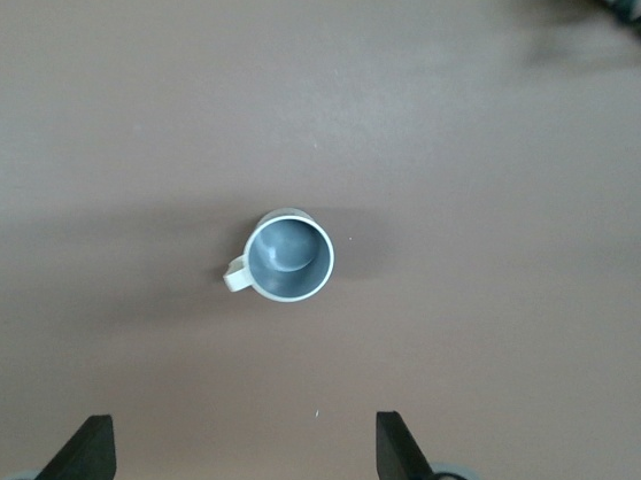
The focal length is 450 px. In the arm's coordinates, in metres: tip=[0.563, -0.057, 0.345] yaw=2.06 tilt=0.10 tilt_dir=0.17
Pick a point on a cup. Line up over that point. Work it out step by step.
Cup: at (287, 261)
Going straight down, the gripper lands at: (273, 245)
Error right in the image ~ 0.017 m
Error up in the image ~ -0.018 m
Image right, in the arm's axes = (cos(yaw), sin(yaw)) = (cos(2.06), sin(2.06)) = (-0.470, 0.883)
Image up, in the arm's axes = (-sin(yaw), cos(yaw)) = (-0.883, -0.470)
Move = error right * image right + error up * image up = 0.017 * (-0.470, 0.883) + (-0.018) * (-0.883, -0.470) = (0.008, 0.023) m
Target = tip + move = (0.563, -0.057) + (0.008, 0.023) = (0.571, -0.034) m
Length of the move = sqrt(0.008**2 + 0.023**2) = 0.024 m
Lined up before moving (within 0.02 m)? 0.024 >= 0.02, so no
